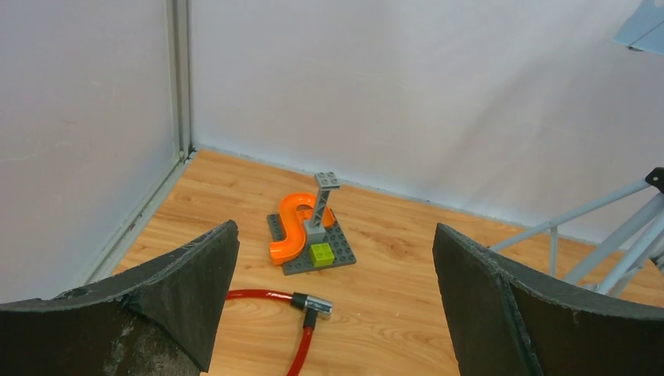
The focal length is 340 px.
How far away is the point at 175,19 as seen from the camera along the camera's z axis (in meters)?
0.579

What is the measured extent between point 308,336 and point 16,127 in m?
0.400

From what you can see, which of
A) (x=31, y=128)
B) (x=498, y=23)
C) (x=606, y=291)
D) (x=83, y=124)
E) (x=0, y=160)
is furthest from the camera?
(x=498, y=23)

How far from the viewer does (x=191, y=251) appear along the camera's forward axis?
0.343 feet

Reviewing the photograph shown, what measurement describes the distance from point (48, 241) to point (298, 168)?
458mm

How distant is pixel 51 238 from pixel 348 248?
0.422 meters

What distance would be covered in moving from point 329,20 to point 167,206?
425 millimetres

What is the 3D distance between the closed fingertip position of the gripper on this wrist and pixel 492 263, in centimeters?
6.9

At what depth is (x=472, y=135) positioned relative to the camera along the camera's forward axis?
692 millimetres

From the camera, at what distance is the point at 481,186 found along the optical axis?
0.766 meters

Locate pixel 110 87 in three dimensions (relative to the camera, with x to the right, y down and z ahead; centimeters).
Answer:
(-31.3, -14.3, 46.2)

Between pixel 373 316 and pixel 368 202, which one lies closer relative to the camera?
pixel 373 316

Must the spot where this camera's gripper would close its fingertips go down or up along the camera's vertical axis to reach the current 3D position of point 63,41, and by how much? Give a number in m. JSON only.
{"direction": "up", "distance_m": 0.181}

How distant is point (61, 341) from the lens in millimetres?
53

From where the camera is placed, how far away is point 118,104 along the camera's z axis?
1.606ft

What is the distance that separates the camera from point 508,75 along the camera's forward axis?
0.613 meters

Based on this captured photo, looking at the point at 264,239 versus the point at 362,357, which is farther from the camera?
the point at 264,239

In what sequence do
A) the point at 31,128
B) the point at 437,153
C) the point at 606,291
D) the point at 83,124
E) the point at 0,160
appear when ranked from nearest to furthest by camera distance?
the point at 0,160 < the point at 31,128 < the point at 83,124 < the point at 606,291 < the point at 437,153

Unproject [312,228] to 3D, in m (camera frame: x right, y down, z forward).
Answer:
(-0.043, 0.063, 0.576)

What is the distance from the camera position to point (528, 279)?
0.288ft

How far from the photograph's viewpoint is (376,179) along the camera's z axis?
0.777 meters

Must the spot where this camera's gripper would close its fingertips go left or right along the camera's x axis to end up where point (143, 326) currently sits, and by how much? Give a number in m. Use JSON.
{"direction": "left", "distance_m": 0.042}

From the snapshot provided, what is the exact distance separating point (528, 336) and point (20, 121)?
1.498 feet

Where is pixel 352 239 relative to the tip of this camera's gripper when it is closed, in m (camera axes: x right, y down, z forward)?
(0.029, 0.072, 0.484)

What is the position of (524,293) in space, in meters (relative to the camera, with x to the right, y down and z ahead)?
(0.044, 0.024, 0.079)

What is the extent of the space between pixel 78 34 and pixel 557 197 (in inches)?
35.70

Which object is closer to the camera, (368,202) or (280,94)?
(280,94)
